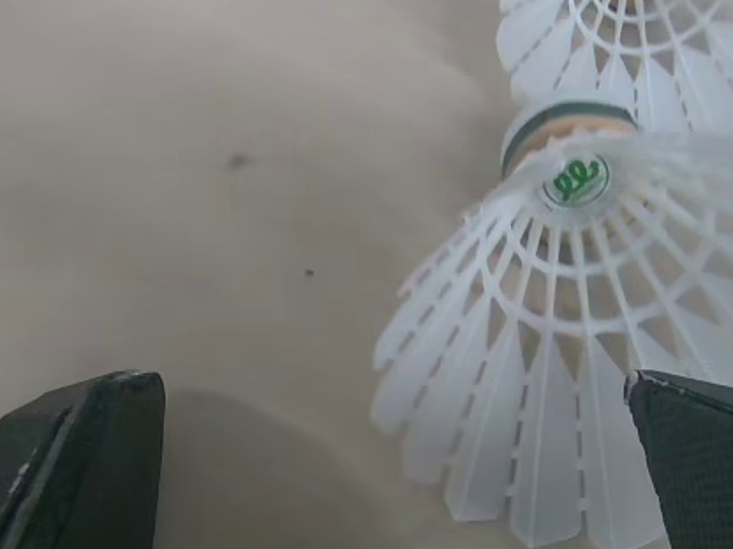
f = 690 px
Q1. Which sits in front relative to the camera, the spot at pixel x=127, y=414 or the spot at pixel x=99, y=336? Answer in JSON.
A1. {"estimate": "spot at pixel x=127, y=414"}

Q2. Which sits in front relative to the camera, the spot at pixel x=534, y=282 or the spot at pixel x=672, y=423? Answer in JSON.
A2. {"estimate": "spot at pixel x=672, y=423"}

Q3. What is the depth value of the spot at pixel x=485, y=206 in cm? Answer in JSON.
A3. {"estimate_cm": 11.7}

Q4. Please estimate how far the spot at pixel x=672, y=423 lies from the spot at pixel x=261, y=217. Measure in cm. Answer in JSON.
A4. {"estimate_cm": 7.2}

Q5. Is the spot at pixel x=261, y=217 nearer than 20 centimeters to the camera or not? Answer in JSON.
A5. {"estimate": true}

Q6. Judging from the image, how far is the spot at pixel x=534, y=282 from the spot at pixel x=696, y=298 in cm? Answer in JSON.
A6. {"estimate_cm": 2.9}

